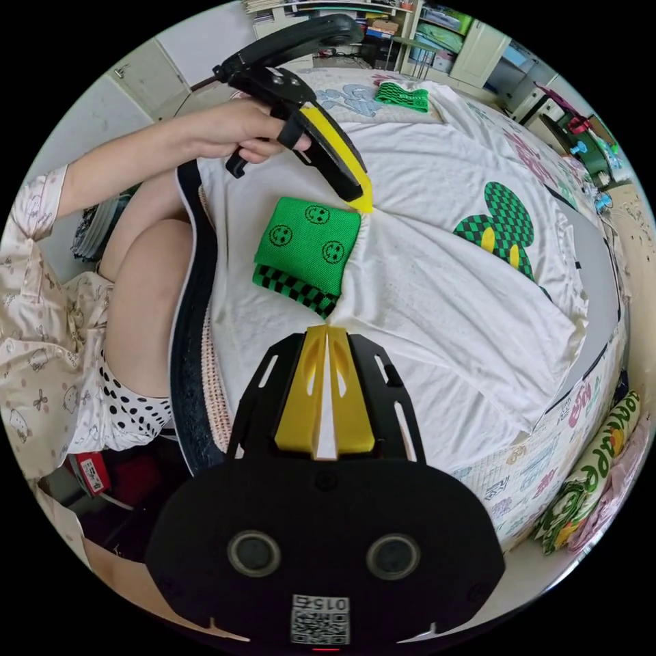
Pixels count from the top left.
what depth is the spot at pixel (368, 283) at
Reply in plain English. The spot at pixel (368, 283) sits about 24 centimeters away.
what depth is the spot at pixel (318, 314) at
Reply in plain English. The spot at pixel (318, 314) sits about 24 centimeters away.
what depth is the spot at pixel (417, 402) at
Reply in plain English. The spot at pixel (417, 402) sits about 25 centimeters away.
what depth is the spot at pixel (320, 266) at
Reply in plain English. The spot at pixel (320, 266) sits about 23 centimeters away.
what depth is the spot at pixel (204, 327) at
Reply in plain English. The spot at pixel (204, 327) sits about 25 centimeters away.
